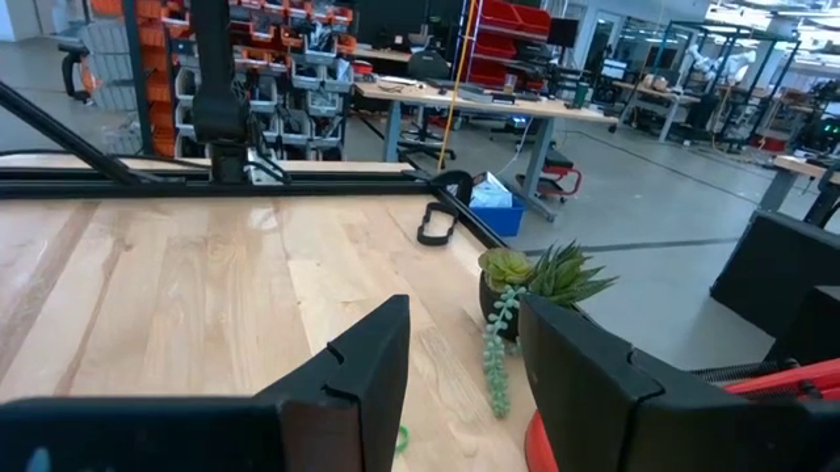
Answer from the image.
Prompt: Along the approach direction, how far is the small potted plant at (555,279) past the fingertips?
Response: 28.9 centimeters.

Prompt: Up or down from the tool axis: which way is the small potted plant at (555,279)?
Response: Down.

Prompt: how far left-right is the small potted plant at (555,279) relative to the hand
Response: Right 12.3 centimeters.

